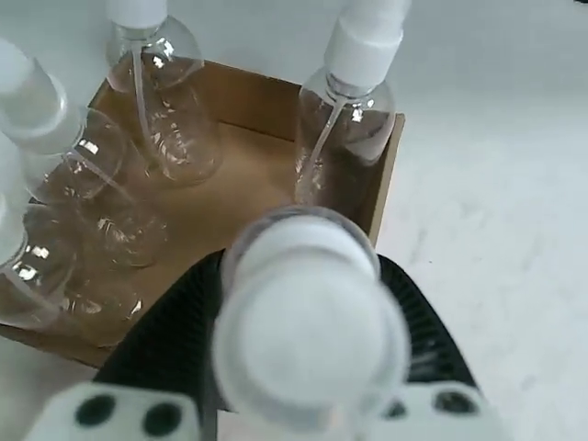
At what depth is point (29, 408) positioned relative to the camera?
0.204 m

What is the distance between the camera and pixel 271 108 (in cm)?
24.9

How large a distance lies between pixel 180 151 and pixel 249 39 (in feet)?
0.413

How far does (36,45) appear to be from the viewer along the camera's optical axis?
0.300m

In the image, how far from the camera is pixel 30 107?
0.370 ft

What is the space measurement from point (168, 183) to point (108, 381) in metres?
0.185

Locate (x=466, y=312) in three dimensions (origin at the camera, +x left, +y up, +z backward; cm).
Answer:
(-9.2, -5.1, -23.2)

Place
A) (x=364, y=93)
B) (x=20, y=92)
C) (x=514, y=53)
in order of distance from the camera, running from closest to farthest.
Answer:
(x=20, y=92)
(x=364, y=93)
(x=514, y=53)

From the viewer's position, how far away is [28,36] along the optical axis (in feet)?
0.995

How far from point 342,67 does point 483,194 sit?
0.160 m

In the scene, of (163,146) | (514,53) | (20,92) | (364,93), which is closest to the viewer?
(20,92)

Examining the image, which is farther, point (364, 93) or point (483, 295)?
point (483, 295)

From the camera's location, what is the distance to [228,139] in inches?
10.59

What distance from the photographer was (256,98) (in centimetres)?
24.4

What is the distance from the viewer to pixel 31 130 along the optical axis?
0.386 ft

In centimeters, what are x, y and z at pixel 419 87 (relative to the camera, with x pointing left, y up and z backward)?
(-8.5, 9.6, -30.1)

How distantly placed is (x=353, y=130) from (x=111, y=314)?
0.158m

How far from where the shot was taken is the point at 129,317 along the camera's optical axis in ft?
0.729

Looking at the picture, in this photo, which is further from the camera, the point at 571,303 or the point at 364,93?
the point at 571,303

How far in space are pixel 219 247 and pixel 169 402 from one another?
167mm

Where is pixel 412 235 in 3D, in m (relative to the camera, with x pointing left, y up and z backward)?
(-0.067, -0.009, -0.250)

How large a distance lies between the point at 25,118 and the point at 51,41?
23.9cm

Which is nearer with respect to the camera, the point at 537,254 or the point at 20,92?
the point at 20,92
